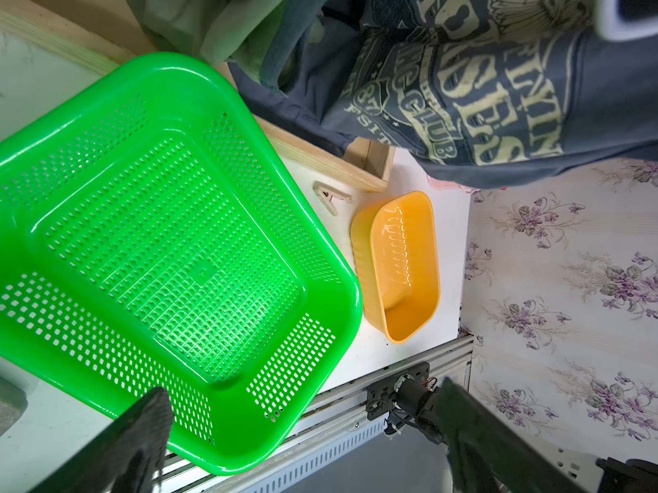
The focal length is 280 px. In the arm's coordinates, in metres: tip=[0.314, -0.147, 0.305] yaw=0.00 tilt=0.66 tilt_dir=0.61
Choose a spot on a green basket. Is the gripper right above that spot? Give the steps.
Green basket: at (126, 250)
Where the gripper would land: (178, 264)
Offset right in the image ≈ -0.053 m
Offset up in the image ≈ 0.020 m
Image right, in the arm's axes = (cos(yaw), sin(yaw)) = (cos(0.00), sin(0.00)) = (1.000, 0.000)
Image up, in the arm's axes = (-sin(yaw), cos(yaw)) = (0.000, 1.000)
Move = offset right × image right + offset up × image up = -0.053 × (1.000, 0.000) + 0.020 × (0.000, 1.000) = (-0.053, 0.020) m
Goal = tip + move = (0.314, -0.147) + (-0.053, 0.020) = (0.261, -0.127) m
Length of the move = √((-0.053)² + 0.020²) = 0.057 m
Lined up (within 0.02 m)? 0.057 ≥ 0.02, so no
